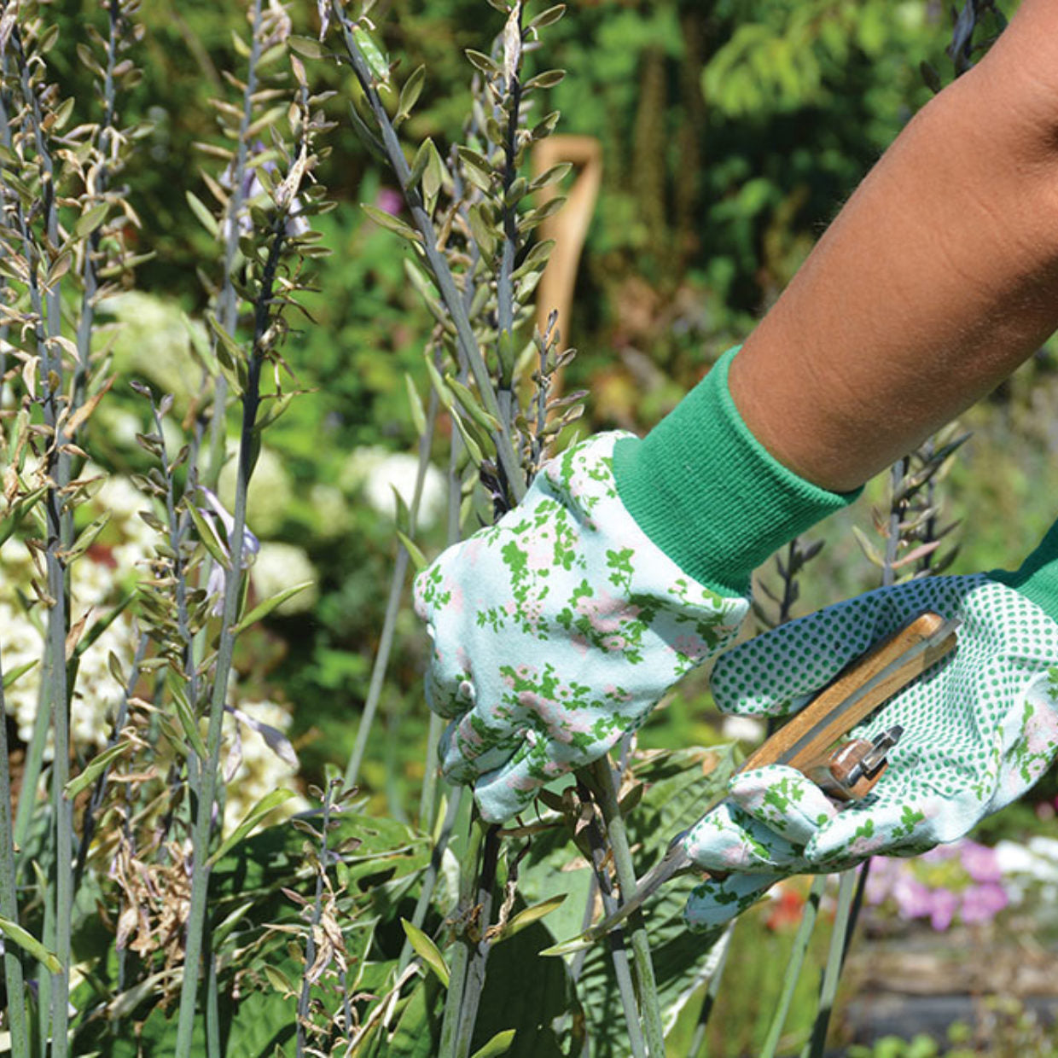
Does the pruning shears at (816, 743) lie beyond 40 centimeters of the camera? Yes
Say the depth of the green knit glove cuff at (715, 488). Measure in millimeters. 745 millimeters
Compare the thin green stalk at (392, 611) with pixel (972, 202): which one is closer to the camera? Pixel (972, 202)
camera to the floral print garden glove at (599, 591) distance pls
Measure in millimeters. 750 millimeters
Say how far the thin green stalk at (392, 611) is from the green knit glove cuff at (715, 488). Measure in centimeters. 36.9 centimeters
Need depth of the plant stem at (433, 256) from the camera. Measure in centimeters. 74.1 centimeters
